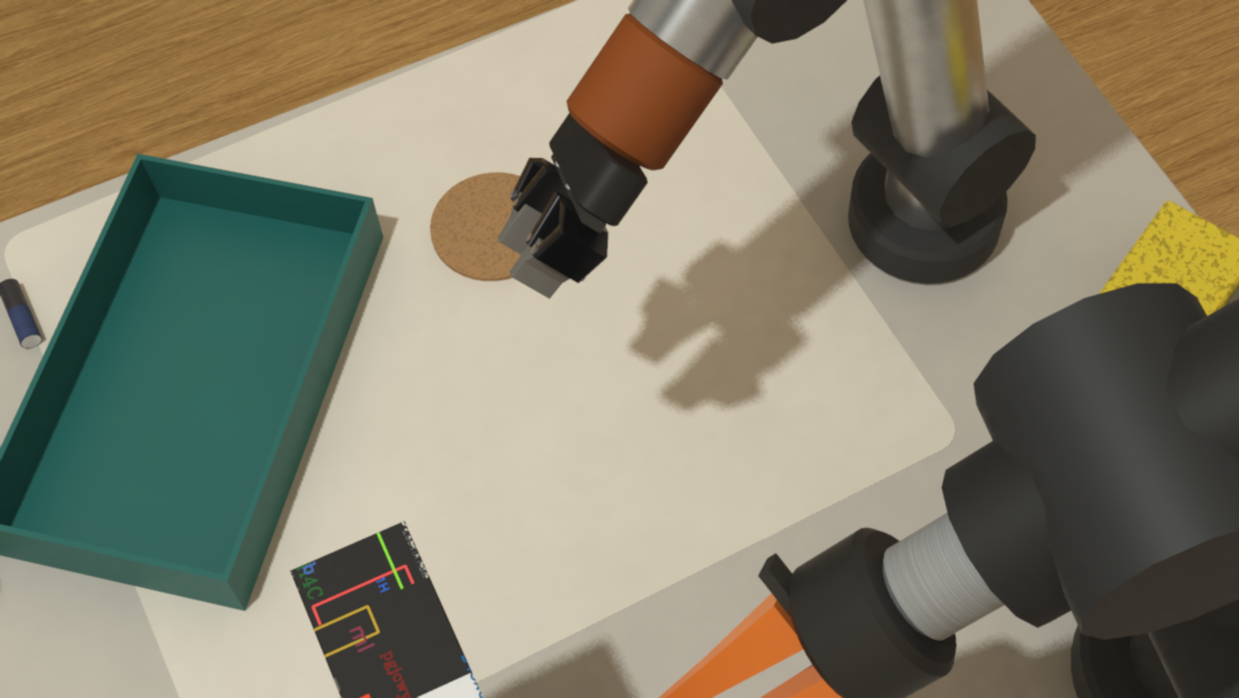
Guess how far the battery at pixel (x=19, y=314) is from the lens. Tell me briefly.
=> I'd say 113.2 centimetres.
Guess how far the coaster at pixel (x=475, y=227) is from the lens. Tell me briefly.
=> I'd say 116.7 centimetres.
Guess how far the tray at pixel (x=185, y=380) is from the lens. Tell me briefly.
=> I'd say 111.6 centimetres.
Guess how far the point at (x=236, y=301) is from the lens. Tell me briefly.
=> I'd say 114.4 centimetres.
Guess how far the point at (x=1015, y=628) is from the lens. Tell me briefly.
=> I'd say 101.8 centimetres.
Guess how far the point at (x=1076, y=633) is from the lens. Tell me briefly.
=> I'd say 100.0 centimetres.
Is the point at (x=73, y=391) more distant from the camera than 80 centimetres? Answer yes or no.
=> Yes
